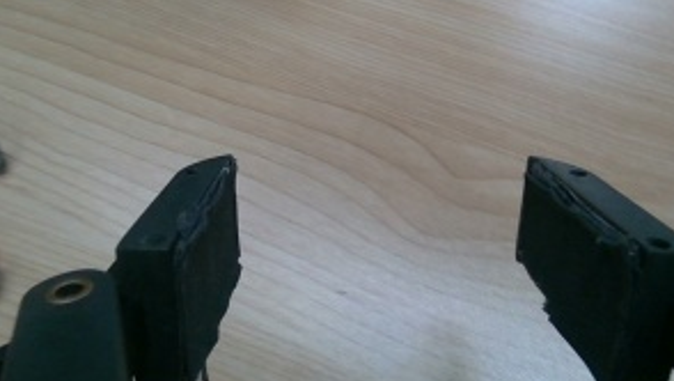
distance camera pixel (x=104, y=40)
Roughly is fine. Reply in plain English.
Pixel (x=104, y=40) lies at roughly 0.22 meters from the camera.

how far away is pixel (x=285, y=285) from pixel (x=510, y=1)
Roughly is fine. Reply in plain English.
distance from pixel (x=510, y=1) to pixel (x=285, y=285) is roughly 0.16 meters

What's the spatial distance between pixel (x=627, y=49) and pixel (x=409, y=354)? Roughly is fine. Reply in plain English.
Between pixel (x=627, y=49) and pixel (x=409, y=354), the distance is 0.15 meters.

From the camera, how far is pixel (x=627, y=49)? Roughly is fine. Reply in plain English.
The distance from the camera to pixel (x=627, y=49) comes out to 0.20 meters.

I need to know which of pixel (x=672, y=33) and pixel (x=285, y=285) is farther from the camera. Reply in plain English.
Of pixel (x=672, y=33) and pixel (x=285, y=285), the one sitting further away is pixel (x=672, y=33).

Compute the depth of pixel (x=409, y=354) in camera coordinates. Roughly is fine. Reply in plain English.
The camera sees pixel (x=409, y=354) at a depth of 0.15 meters.

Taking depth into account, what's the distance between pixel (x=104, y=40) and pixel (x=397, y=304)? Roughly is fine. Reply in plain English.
Between pixel (x=104, y=40) and pixel (x=397, y=304), the distance is 0.17 meters.

